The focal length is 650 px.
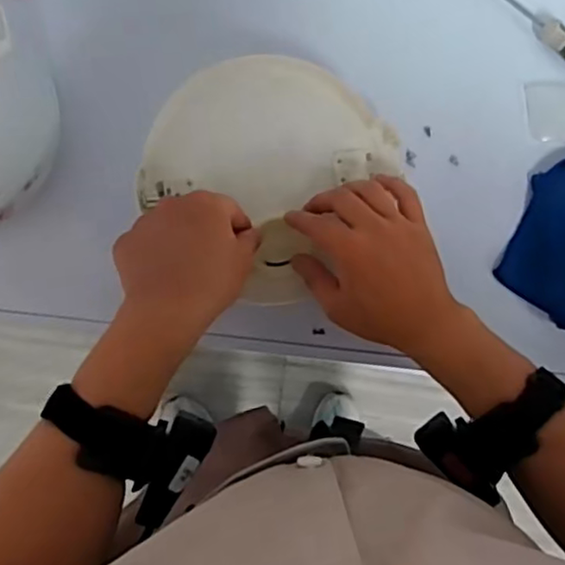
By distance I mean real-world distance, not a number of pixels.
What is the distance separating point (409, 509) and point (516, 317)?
29.8 centimetres

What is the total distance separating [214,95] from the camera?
0.54 meters

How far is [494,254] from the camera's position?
0.59m

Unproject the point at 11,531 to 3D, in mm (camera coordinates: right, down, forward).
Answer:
(-146, 134, 369)

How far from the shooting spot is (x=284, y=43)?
0.66m

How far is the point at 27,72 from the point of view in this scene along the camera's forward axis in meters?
0.52

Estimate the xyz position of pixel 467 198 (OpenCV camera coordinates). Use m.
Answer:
(0.176, -0.081, 0.603)

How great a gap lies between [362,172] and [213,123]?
0.447 feet

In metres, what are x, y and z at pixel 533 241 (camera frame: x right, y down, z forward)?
(0.230, -0.039, 0.583)

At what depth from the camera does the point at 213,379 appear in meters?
1.54

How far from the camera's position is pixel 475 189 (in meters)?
0.60

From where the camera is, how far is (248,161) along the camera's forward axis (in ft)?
1.86

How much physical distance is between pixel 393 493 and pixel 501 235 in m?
0.31

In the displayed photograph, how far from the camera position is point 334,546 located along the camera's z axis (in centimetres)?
31.4

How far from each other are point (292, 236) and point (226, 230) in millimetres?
92

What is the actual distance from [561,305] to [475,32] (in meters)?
0.28

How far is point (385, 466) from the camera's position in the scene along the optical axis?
406 millimetres

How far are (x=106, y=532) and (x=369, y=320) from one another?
0.730 ft
